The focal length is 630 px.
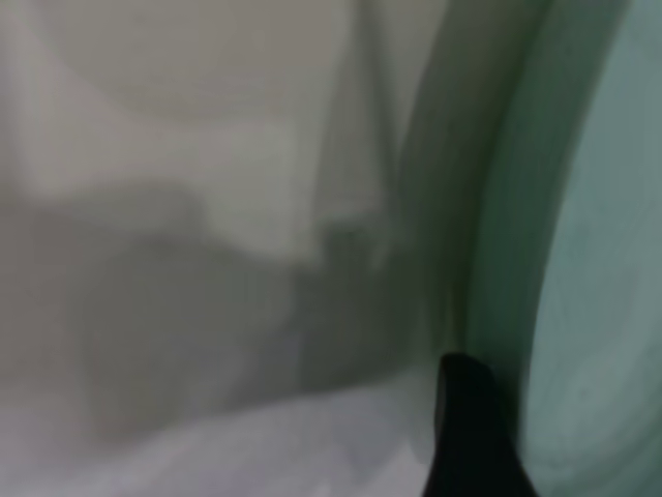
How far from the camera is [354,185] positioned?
0.380ft

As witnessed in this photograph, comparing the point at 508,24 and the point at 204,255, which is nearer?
the point at 204,255

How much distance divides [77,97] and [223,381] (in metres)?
0.053

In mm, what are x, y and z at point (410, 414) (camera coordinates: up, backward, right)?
(-37, -149, 17)

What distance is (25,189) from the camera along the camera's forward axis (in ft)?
0.277

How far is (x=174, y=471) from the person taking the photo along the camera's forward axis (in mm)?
111

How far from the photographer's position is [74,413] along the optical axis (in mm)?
98

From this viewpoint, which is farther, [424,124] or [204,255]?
[424,124]

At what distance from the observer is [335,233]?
0.119 meters

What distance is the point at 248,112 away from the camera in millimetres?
98

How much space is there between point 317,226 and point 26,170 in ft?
0.157

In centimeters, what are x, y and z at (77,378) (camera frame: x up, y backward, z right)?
(-1.9, -9.7, -4.0)

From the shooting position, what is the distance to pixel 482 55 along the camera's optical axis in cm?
13.0

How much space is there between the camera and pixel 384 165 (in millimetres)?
122

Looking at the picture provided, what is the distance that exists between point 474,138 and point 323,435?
70 mm

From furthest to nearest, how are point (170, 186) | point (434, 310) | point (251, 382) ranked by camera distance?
point (434, 310) > point (251, 382) > point (170, 186)

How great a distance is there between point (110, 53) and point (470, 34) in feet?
0.234

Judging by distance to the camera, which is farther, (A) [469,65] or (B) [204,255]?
(A) [469,65]

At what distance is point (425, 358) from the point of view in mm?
146

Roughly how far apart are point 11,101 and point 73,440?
0.171 feet

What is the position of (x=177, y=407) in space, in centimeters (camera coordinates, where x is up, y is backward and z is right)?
(-2.6, -10.8, -2.7)

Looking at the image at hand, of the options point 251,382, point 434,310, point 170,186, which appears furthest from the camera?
point 434,310

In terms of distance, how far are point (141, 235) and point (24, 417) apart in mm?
31
